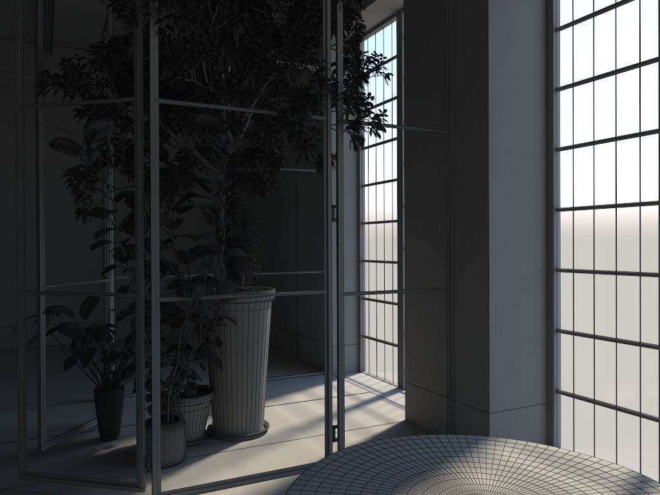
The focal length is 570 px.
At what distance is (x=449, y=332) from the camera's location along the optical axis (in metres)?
4.13

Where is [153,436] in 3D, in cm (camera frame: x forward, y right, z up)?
(319, -99, -106)

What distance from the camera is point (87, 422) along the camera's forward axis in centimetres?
431

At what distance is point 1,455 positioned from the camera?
3931mm

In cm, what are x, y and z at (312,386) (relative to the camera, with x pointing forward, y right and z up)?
(580, -17, -141)

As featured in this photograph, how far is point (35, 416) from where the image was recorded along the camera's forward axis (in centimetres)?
481

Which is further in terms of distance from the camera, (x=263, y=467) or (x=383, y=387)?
(x=383, y=387)

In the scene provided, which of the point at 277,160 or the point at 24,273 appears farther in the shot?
the point at 277,160

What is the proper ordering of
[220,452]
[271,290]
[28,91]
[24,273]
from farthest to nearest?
[28,91]
[271,290]
[220,452]
[24,273]

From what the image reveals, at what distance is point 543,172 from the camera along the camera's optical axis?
13.2 ft

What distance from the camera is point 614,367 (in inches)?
142

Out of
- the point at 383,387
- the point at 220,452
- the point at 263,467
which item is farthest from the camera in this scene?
the point at 383,387

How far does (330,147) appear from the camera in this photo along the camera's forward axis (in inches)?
145

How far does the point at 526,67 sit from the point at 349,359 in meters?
3.69

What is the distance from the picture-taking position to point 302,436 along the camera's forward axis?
14.1ft

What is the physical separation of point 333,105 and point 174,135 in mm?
1297

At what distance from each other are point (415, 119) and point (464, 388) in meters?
2.09

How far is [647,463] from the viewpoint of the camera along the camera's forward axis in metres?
3.41

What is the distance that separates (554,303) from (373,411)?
1.83m

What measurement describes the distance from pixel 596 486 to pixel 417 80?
123 inches

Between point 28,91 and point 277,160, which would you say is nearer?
point 277,160

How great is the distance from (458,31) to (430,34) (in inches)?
13.6

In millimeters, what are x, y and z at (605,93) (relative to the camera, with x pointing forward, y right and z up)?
(3645, 1757, 980)
